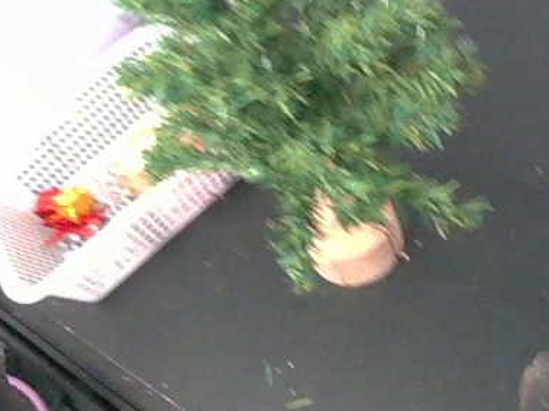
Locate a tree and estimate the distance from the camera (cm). [290, 67], 32.2 centimetres
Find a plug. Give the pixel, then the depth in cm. I can't find the plug in this picture.
